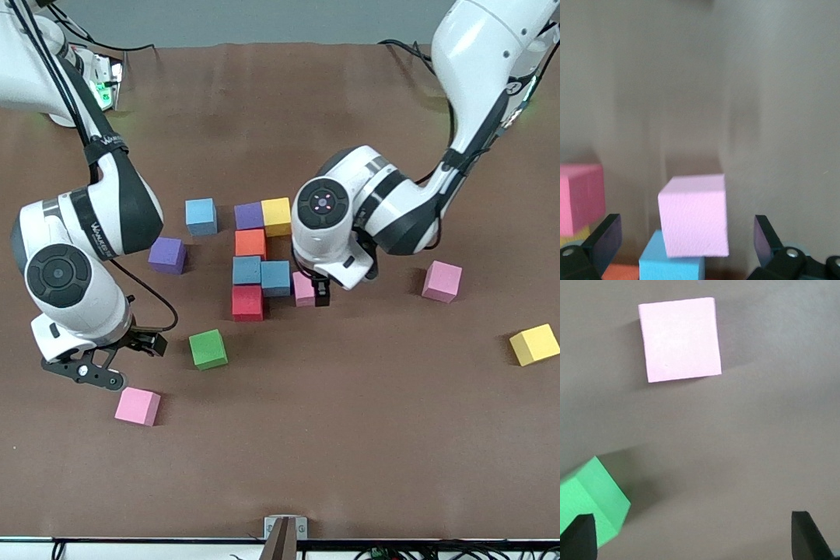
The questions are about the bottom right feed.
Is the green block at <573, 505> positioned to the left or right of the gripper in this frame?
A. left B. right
A
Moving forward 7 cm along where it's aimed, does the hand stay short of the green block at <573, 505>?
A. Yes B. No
A
